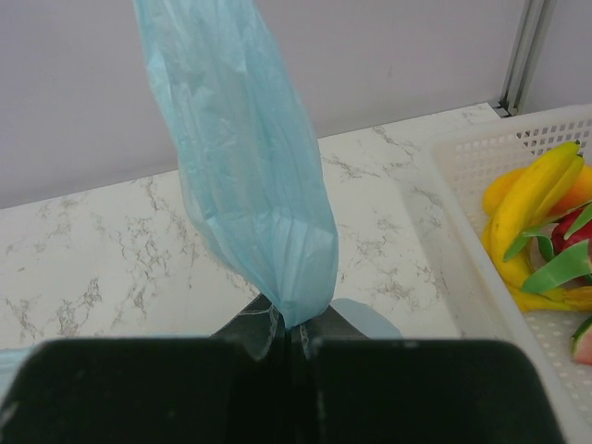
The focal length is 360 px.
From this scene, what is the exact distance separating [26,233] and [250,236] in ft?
2.38

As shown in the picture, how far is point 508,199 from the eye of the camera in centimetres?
37.3

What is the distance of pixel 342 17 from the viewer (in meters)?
0.53

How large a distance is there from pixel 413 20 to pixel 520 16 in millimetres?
165

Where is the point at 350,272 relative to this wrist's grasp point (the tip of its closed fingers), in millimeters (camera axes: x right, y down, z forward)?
(72, 41, 305)

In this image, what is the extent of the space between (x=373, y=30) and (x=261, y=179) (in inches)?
22.18

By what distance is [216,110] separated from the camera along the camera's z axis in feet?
0.23

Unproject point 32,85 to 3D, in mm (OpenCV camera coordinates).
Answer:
(-405, -213, 554)

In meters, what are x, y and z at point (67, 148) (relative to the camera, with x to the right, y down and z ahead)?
(-0.404, -0.133, 0.640)

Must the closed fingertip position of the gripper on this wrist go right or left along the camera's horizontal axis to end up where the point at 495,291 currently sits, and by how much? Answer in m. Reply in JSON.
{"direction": "right", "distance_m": 0.165}

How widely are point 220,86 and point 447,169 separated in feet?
1.40

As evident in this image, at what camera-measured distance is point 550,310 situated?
0.37 metres

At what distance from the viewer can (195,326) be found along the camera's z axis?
445 millimetres

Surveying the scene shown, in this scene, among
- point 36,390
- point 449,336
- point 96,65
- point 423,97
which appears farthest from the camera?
point 423,97

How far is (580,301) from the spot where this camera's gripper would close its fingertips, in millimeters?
306

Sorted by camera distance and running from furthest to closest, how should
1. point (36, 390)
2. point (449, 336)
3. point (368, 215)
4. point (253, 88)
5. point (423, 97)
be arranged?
1. point (423, 97)
2. point (368, 215)
3. point (449, 336)
4. point (253, 88)
5. point (36, 390)

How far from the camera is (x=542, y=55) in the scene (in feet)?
1.84

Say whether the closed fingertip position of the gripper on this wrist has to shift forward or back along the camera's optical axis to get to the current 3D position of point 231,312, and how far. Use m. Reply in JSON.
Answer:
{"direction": "forward", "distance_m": 0.301}

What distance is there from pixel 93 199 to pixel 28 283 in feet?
0.60

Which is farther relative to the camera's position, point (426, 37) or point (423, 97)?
point (423, 97)

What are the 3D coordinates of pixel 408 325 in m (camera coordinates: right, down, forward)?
(0.125, 0.112, 0.396)

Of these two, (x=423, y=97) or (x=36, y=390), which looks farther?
(x=423, y=97)

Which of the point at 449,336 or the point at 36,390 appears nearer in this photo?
the point at 36,390

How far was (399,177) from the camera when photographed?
54.8cm

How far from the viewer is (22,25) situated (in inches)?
19.50

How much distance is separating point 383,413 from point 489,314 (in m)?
0.42

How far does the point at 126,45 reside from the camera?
0.53m
